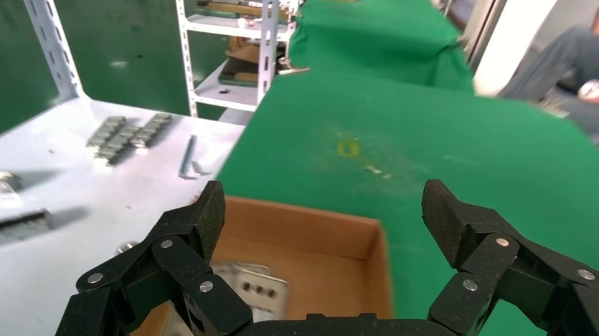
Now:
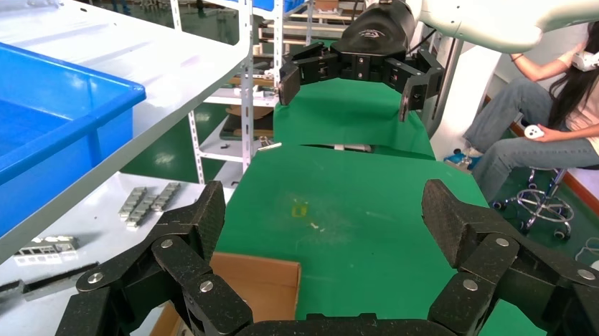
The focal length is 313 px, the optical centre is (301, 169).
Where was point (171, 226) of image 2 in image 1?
on the gripper
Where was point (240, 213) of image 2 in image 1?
[265, 151]
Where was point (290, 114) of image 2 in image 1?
[310, 46]
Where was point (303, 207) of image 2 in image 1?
[352, 144]
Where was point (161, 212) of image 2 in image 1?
[145, 149]
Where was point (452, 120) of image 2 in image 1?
[491, 71]
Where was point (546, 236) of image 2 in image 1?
hidden
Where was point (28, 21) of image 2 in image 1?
out of view
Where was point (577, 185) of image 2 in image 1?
out of view
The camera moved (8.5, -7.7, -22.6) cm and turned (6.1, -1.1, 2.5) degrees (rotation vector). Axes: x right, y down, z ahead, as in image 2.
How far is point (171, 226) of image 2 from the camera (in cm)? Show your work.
Match in image 1: it moves with the camera, so can't triangulate
Depth by eye ≈ 11.8 cm
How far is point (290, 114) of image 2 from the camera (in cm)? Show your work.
Match in image 1: (310, 46)
Lens distortion: small
Without the rotation = (310, 46) rotated by (-6.1, 1.1, -2.5) degrees = (311, 83)
Parallax in y = 83 - 114 = -31 px
Pixels from centre = 83 - 169 = -86 px
Depth = (focal length × move down - pixels from centre × move ahead) / parallax = (313 × (-7.7) - (-86) × (-22.6)) / (-31) = (-2410.1 - 1943.6) / (-31) = -4353.7 / (-31) = 140.4 cm
